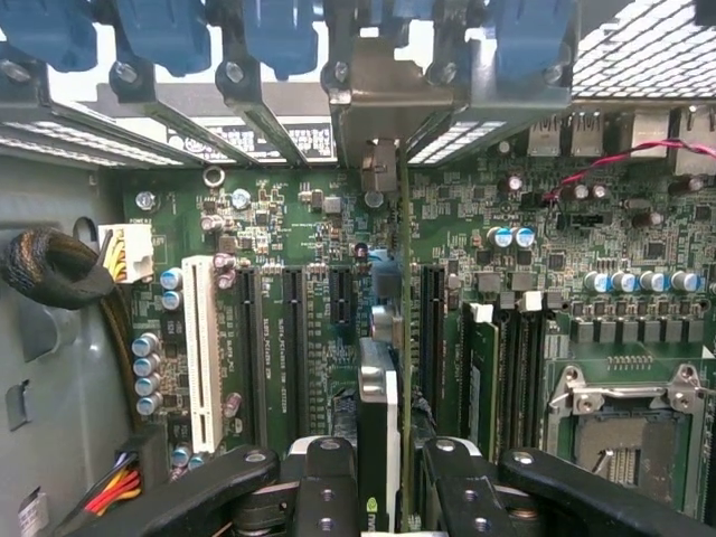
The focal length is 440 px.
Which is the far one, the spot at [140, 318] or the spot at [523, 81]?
The spot at [140, 318].

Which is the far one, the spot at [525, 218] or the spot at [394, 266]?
The spot at [525, 218].

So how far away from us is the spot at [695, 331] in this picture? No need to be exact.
20 centimetres.

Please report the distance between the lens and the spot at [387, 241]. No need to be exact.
20 centimetres.

